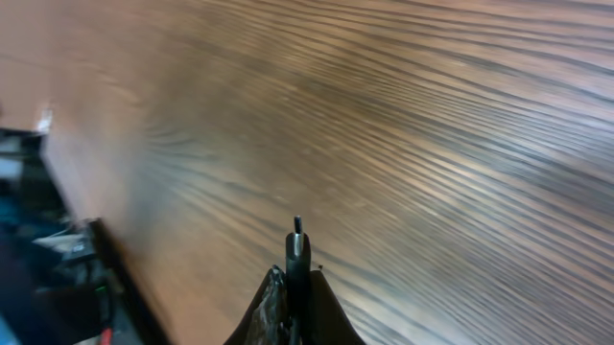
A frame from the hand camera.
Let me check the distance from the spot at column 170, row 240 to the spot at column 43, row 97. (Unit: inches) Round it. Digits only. 24
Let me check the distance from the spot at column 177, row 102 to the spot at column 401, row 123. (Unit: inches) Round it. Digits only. 10
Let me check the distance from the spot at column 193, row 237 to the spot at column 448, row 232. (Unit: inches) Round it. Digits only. 9
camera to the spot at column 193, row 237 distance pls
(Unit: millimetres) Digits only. 301
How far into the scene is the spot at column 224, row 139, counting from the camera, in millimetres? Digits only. 277
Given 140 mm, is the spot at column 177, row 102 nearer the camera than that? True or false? false
